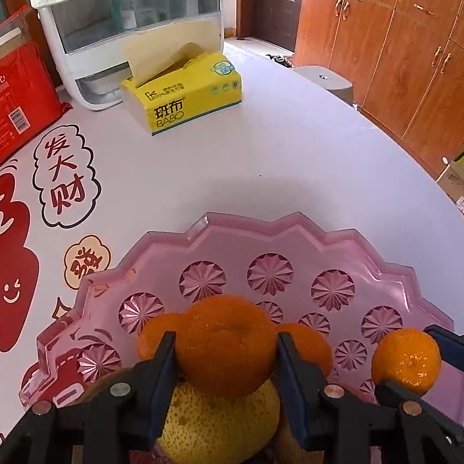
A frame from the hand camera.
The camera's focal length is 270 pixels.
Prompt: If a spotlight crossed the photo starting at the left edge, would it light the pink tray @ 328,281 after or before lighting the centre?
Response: after

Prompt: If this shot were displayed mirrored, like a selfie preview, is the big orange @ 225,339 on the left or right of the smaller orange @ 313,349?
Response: right

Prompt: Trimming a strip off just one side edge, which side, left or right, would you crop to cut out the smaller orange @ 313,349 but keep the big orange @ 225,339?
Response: right

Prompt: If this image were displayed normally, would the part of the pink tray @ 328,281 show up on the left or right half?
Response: right

